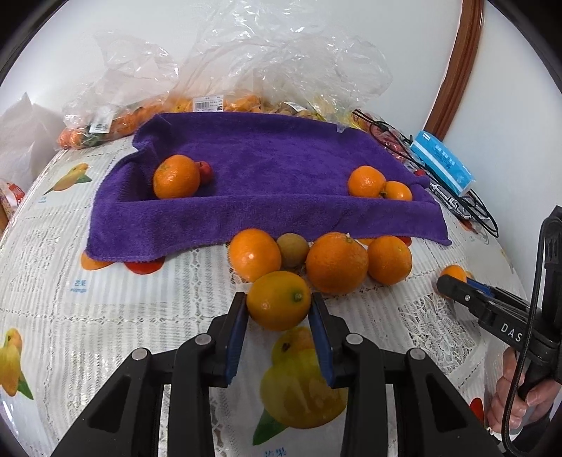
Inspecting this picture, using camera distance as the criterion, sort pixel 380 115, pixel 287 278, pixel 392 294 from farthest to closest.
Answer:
pixel 380 115 > pixel 392 294 > pixel 287 278

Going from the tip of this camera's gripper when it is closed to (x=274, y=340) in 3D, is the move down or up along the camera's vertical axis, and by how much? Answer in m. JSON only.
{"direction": "down", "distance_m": 0.023}

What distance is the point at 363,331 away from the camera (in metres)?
0.134

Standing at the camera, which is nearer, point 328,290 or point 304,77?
point 328,290

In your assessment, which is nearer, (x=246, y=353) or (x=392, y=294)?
(x=246, y=353)

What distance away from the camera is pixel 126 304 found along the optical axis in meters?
0.113

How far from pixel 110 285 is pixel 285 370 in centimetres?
13.0

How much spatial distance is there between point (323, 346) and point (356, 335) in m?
0.014

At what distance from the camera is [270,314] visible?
0.318 ft

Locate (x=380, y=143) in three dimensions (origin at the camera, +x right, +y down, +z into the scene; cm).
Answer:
(19.5, -19.0, 34.3)

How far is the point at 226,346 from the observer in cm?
7.0

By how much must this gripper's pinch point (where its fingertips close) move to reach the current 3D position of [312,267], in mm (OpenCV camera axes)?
(23, -20, 5)

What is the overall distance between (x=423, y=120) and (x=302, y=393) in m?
0.778

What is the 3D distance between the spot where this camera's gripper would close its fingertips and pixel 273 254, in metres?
0.029

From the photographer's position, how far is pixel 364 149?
0.310 m

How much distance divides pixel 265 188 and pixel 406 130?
0.612m

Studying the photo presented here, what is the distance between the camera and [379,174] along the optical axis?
200mm

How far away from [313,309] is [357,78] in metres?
0.294

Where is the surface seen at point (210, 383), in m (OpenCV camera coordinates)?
(-0.023, 0.048, 0.061)

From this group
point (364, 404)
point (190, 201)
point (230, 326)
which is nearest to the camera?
point (364, 404)

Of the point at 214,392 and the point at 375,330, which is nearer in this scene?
the point at 214,392

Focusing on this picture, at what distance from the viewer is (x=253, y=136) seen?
0.285 m

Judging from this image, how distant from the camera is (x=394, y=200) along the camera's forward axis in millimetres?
184

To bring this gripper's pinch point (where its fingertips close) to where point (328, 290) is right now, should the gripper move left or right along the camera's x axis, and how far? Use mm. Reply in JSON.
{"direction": "right", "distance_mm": 33}

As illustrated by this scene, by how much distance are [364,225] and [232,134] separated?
0.720ft

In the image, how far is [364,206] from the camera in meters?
0.171

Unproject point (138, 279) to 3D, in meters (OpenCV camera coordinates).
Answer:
(-0.096, 0.025, 0.126)
